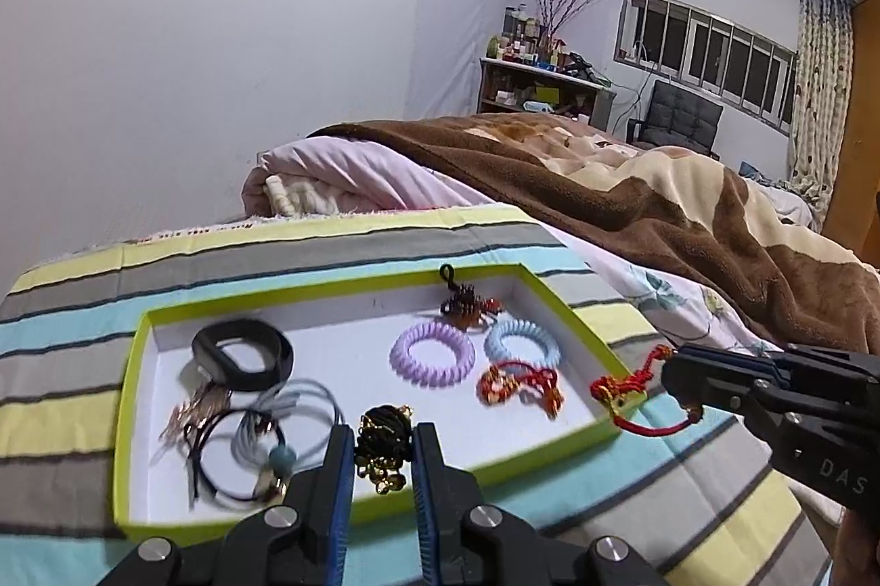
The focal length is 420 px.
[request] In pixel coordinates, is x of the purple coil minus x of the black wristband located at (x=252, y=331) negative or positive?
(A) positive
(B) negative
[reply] A
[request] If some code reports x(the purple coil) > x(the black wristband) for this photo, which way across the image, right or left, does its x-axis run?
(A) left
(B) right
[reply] B
